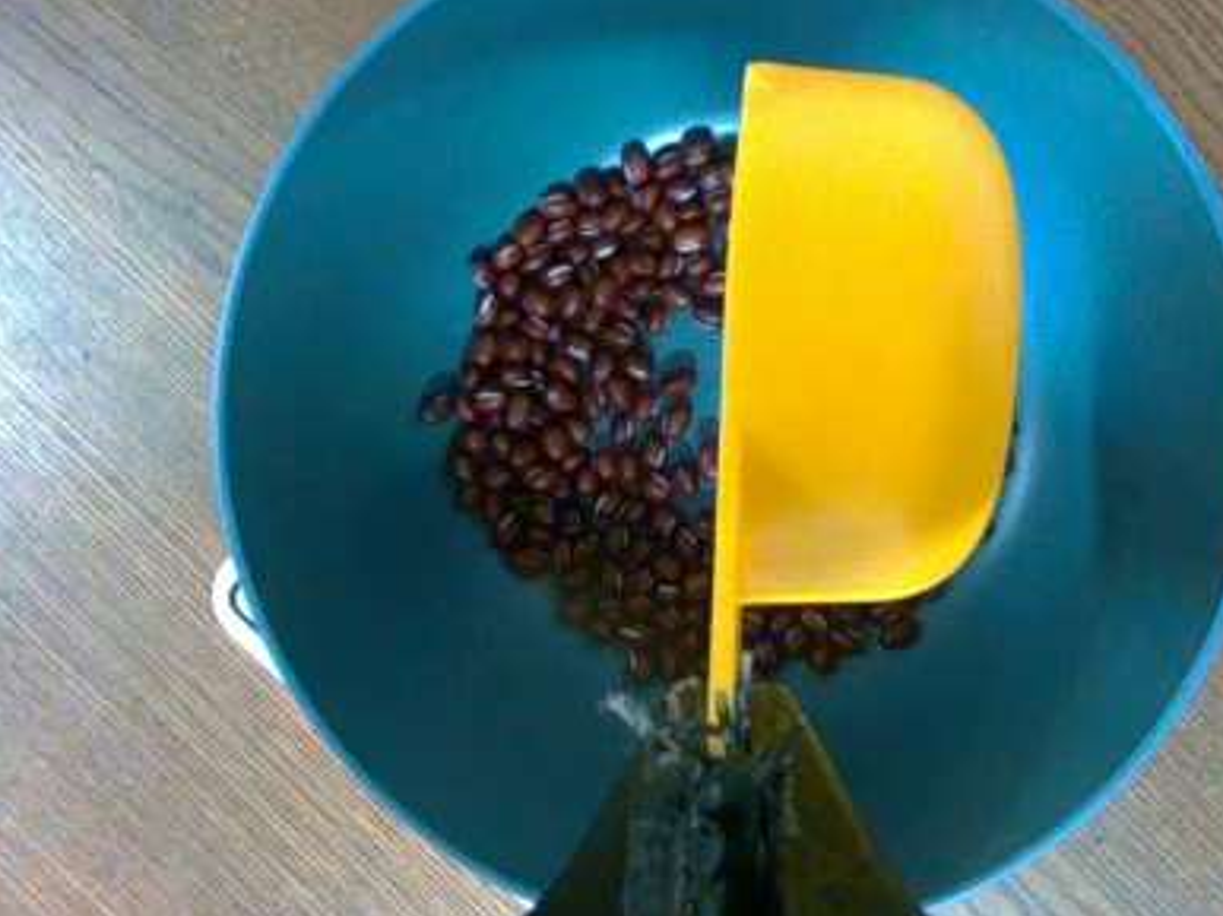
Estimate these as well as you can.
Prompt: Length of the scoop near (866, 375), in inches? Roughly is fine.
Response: 2

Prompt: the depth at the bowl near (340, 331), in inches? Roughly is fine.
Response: 7

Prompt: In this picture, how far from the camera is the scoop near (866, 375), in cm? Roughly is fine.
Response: 10

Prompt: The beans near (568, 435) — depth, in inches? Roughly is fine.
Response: 9

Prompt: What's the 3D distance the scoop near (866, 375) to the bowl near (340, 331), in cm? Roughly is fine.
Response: 12

